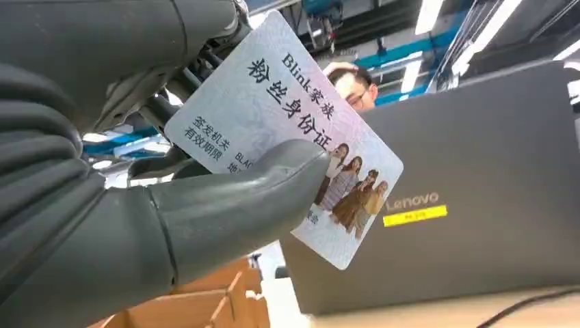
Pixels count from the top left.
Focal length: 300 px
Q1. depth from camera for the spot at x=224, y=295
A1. Estimated at 8.7 inches.

